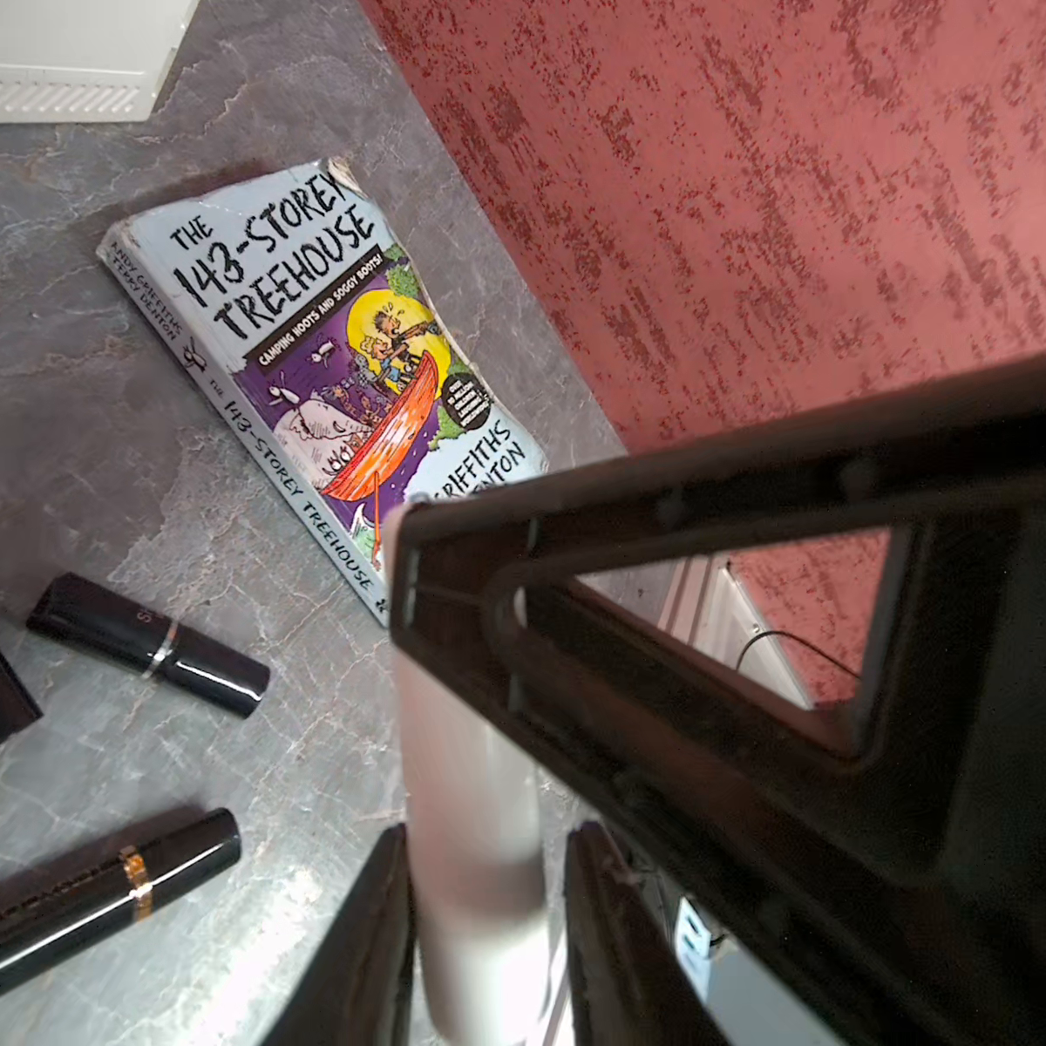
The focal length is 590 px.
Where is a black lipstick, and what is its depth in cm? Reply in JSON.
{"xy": [20, 942], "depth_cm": 15.1}
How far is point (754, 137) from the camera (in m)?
0.454
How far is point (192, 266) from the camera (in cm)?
24.7
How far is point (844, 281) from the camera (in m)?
0.474
